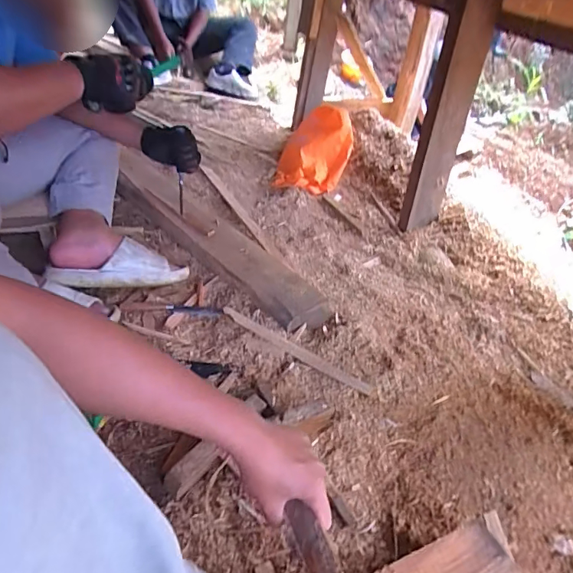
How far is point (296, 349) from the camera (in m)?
0.91
